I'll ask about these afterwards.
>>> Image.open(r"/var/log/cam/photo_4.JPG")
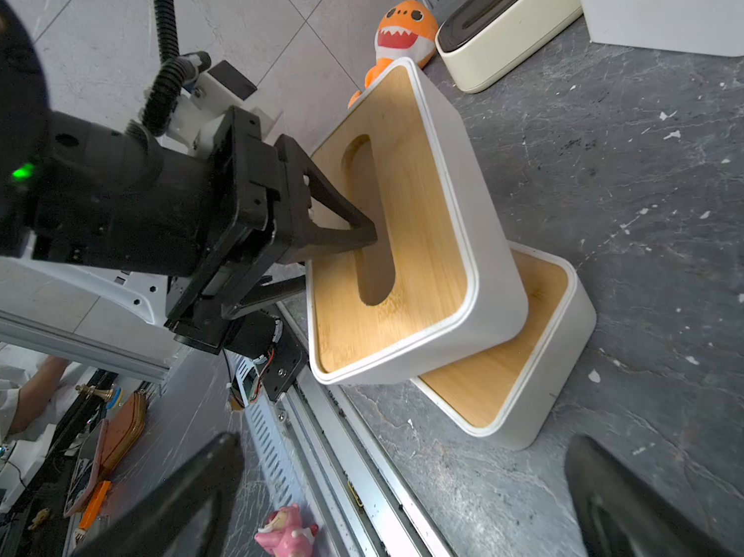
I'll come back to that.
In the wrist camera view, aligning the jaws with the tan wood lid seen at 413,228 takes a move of 0.1 centimetres right and 2.3 centimetres up.
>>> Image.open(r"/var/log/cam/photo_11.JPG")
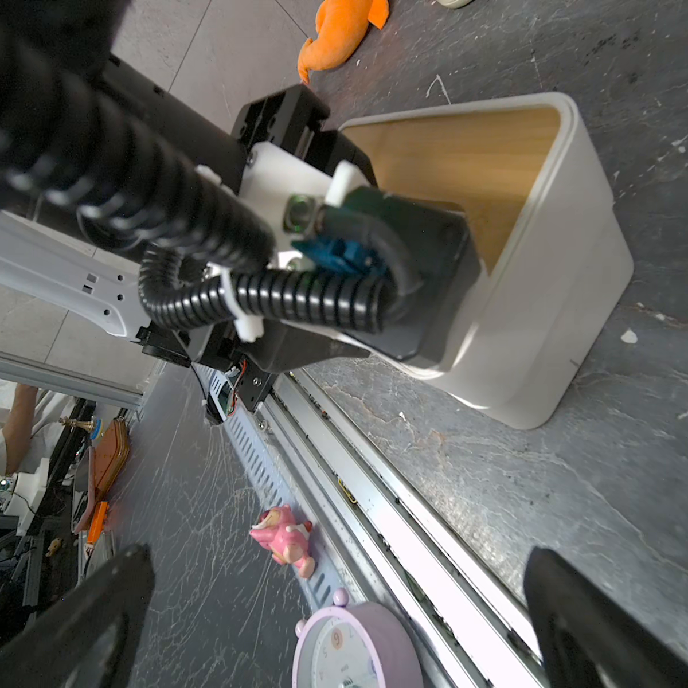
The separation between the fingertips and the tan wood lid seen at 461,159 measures 17.2 centimetres.
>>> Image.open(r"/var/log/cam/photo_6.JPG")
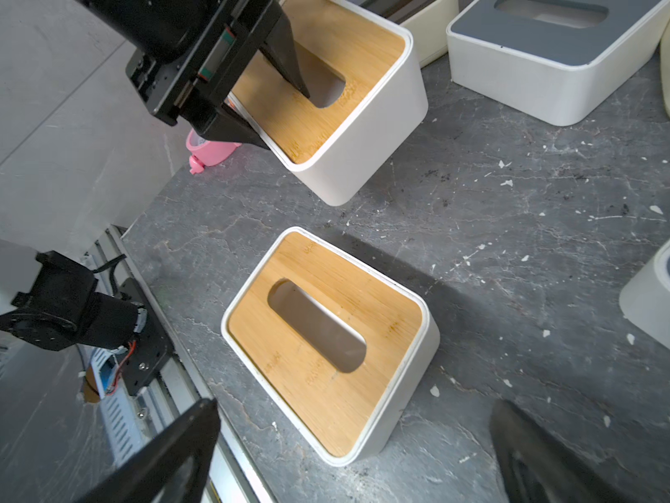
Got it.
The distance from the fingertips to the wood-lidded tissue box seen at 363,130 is 17.4 centimetres.
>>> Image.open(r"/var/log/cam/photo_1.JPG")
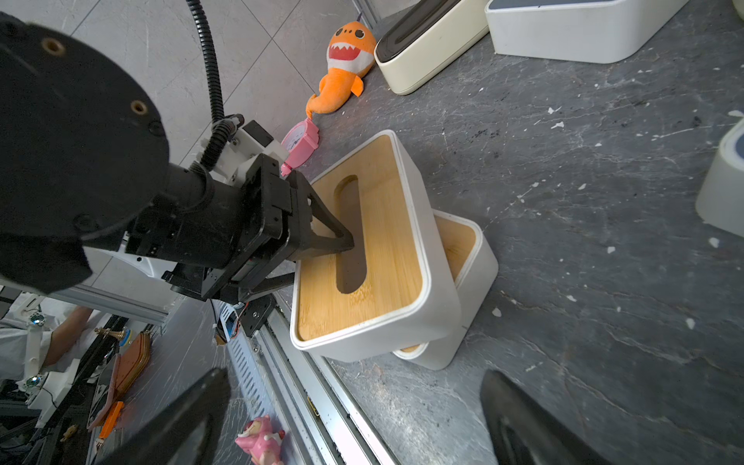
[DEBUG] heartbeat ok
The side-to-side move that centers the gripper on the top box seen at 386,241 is 1.9 centimetres right.
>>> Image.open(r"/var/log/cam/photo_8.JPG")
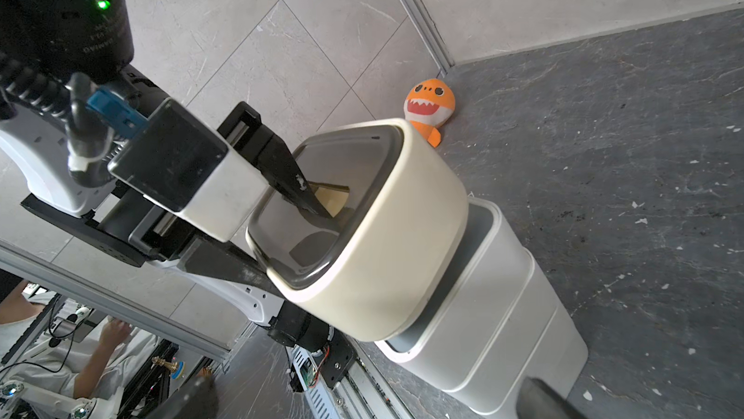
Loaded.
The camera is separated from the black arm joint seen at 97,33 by 14.3 centimetres.
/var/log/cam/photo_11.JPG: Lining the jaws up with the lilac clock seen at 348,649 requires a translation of 0.2 centimetres right and 18.6 centimetres down.
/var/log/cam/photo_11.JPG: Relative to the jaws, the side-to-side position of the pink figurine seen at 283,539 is 5.2 centimetres left.
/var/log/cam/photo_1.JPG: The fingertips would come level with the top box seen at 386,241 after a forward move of 10.8 centimetres.
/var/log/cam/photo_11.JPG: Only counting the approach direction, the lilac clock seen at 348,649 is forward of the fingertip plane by 7.7 centimetres.
